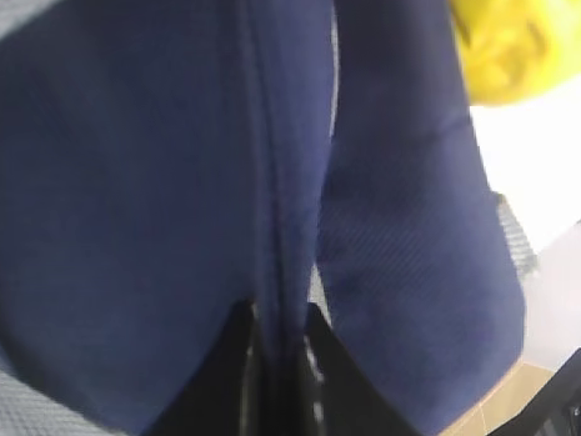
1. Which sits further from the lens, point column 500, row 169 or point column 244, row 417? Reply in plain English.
Of point column 244, row 417 and point column 500, row 169, the one with the larger depth is point column 500, row 169.
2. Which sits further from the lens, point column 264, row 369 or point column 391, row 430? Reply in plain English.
Of point column 391, row 430 and point column 264, row 369, the one with the larger depth is point column 264, row 369.
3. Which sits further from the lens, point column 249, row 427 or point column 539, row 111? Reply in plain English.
Of point column 539, row 111 and point column 249, row 427, the one with the larger depth is point column 539, row 111.
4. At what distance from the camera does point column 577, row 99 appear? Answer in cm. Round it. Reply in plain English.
From the lens, point column 577, row 99 is about 56 centimeters away.
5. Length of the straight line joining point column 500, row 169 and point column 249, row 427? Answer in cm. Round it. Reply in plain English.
A straight line from point column 500, row 169 to point column 249, row 427 would be 45 centimeters long.
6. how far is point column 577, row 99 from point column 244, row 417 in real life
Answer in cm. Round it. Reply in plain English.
The real-world distance between point column 244, row 417 and point column 577, row 99 is approximately 56 centimeters.
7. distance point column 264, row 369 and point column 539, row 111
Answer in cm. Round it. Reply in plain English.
From point column 264, row 369 to point column 539, row 111 it is 48 centimeters.
